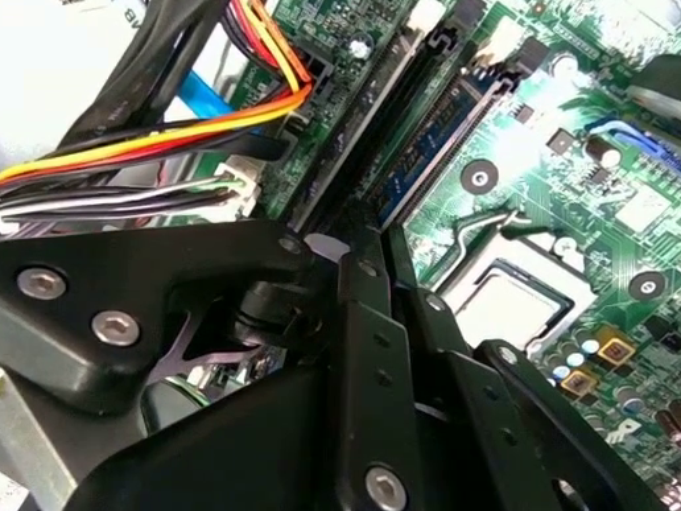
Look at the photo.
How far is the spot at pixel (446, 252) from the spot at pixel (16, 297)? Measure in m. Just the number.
0.142
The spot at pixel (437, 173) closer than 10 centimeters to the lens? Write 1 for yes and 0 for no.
0
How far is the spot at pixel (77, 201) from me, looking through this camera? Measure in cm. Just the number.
12.3
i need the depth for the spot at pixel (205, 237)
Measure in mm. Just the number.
107
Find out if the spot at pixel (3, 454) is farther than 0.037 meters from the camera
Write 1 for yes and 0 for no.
1
